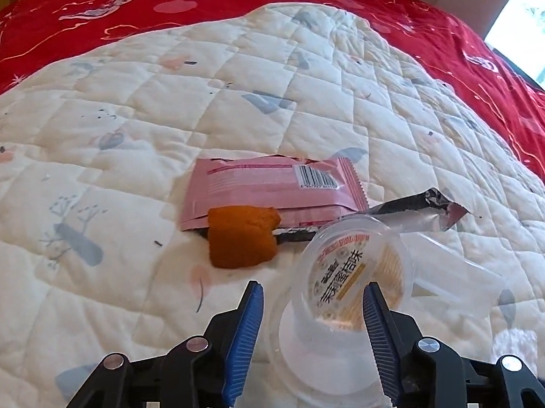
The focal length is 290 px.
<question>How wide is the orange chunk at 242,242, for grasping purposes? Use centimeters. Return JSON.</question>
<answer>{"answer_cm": 4.1}</answer>
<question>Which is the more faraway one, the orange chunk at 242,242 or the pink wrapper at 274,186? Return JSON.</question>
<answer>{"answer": "pink wrapper"}</answer>
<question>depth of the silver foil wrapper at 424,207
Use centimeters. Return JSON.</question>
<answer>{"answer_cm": 15.4}</answer>
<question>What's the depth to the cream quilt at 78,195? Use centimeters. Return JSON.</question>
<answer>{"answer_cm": 15.0}</answer>
